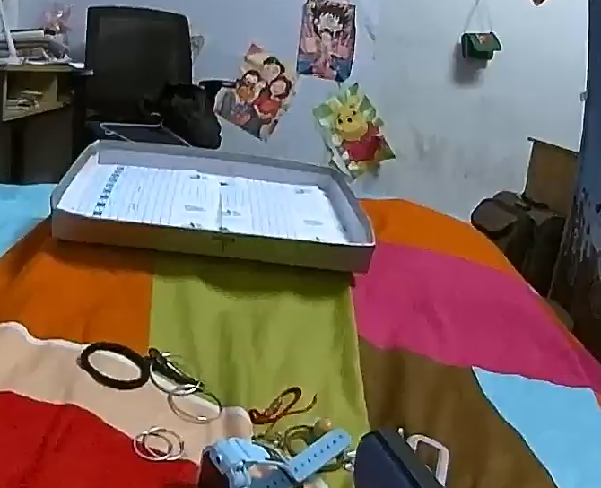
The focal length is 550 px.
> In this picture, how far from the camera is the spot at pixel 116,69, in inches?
Depth: 78.5 inches.
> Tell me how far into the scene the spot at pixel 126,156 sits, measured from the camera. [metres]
Approximately 0.736 metres.
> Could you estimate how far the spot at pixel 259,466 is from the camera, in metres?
It's roughly 0.343 metres from the lens.
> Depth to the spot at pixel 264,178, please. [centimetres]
Its depth is about 77.3 centimetres.
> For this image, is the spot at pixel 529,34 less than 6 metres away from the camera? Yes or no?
Yes
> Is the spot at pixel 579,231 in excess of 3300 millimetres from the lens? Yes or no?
No
